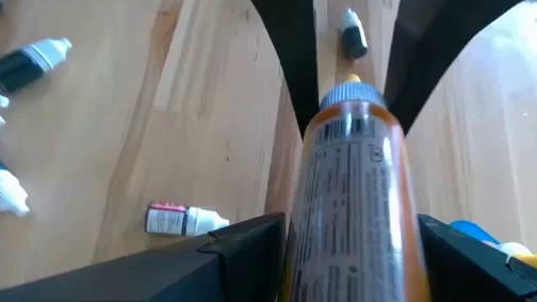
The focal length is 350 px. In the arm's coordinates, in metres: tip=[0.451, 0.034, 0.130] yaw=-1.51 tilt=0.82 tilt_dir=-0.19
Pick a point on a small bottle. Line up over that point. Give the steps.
Small bottle: at (23, 65)
Going straight down, the gripper lands at: (354, 225)
Offset right in the image ~ -0.173 m
Offset up in the image ~ 0.116 m
Image right, in the arm's axes = (cos(yaw), sin(yaw)) = (cos(-1.51), sin(-1.51)) = (0.061, -0.998)
Image up, in the arm's axes = (-sin(yaw), cos(yaw)) = (0.998, 0.061)
Move = offset right * image right + offset up * image up = -0.173 * (0.061, -0.998) + 0.116 * (0.998, 0.061) = (0.105, 0.180) m
New position = tip + move = (0.451, 0.034) + (0.105, 0.180) = (0.556, 0.214) m
Distance to move = sqrt(0.105**2 + 0.180**2) = 0.208 m
Lined up already (within 0.02 m)? 0.208 >= 0.02, so no
